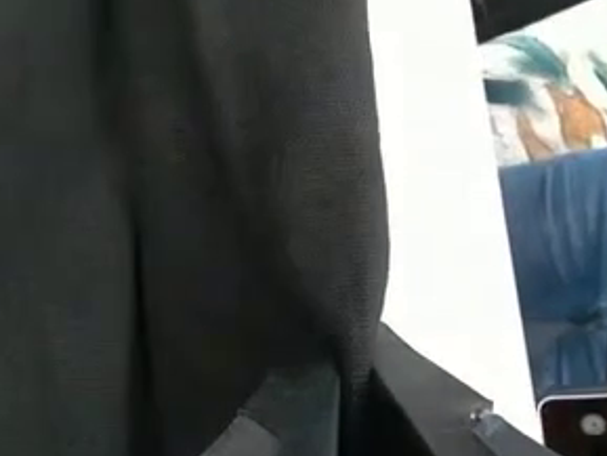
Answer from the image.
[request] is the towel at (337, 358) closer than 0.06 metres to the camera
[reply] Nope.
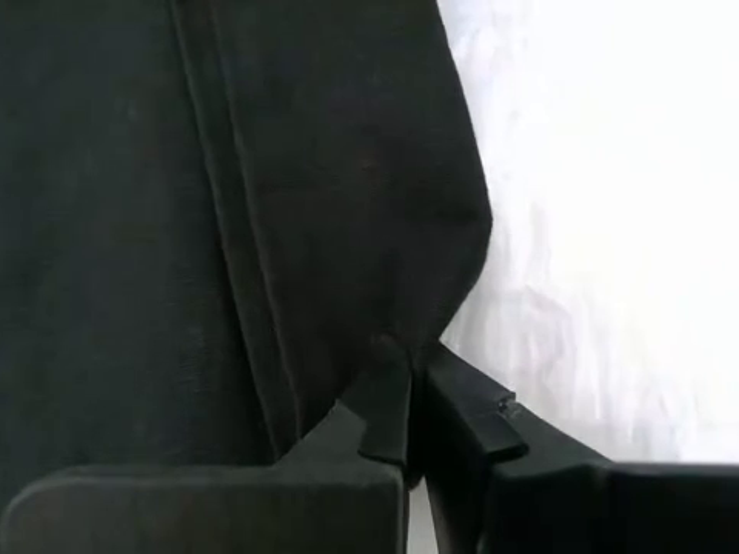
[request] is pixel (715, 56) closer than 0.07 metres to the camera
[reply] Nope.
